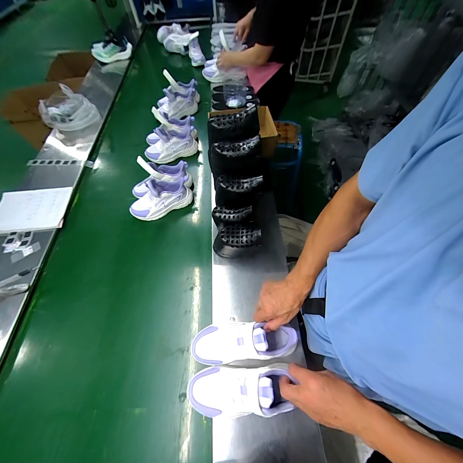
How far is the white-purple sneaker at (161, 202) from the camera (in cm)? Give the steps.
Edges: (130, 214), (189, 188)
True size across the view ≈ 23.9 cm
Size in pixels = √((189 − 130)² + (214 − 188)²) = 64 px
Focal length ≈ 200 px
Depth = focal length × true size / size in pixels = 200 × 23.9 / 64 = 74.7 cm
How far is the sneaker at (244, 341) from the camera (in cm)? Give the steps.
Edges: (190, 348), (298, 335)
True size across the view ≈ 25.6 cm
Size in pixels = √((298 − 190)² + (348 − 335)²) = 109 px
Depth = focal length × true size / size in pixels = 200 × 25.6 / 109 = 47.0 cm
